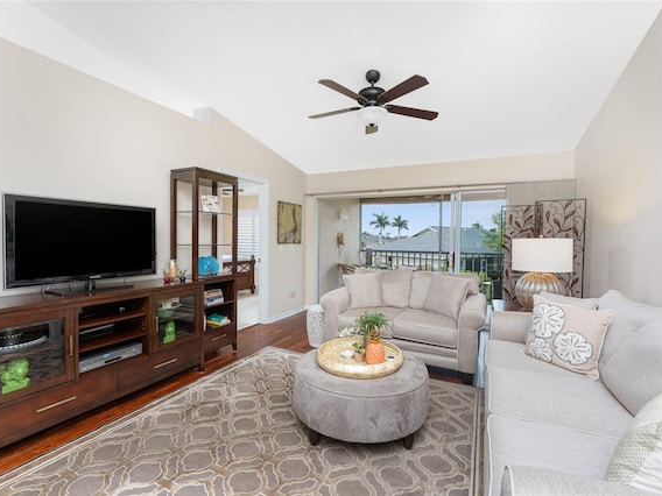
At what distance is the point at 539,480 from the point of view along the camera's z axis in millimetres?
769

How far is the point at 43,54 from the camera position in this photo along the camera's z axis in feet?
8.02

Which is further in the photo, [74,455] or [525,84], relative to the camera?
[525,84]

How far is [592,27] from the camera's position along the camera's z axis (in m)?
2.26

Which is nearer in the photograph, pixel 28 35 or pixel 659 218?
pixel 659 218

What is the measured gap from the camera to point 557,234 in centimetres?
377

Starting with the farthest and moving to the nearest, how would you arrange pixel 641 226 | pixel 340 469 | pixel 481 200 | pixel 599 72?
pixel 481 200
pixel 599 72
pixel 641 226
pixel 340 469

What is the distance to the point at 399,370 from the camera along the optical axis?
2.07 m

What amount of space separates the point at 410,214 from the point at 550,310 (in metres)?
3.18

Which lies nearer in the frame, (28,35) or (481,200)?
(28,35)

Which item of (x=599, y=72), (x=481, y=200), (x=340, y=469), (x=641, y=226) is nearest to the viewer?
(x=340, y=469)

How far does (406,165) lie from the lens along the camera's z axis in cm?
479

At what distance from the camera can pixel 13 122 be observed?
7.53 feet

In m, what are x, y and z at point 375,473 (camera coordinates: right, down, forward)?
(0.24, 1.21, 1.75)

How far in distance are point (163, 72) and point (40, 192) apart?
1.50 metres

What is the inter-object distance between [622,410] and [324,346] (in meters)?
1.68

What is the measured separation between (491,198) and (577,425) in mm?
3543

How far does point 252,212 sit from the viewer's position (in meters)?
7.84

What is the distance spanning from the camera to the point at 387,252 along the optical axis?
5.41 meters

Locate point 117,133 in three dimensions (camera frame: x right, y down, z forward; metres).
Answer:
(-1.88, -1.01, 2.91)

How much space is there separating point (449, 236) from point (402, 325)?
213cm

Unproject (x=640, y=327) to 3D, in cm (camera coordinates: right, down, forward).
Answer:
(160, 41, 165)

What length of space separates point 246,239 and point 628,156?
6.97 meters
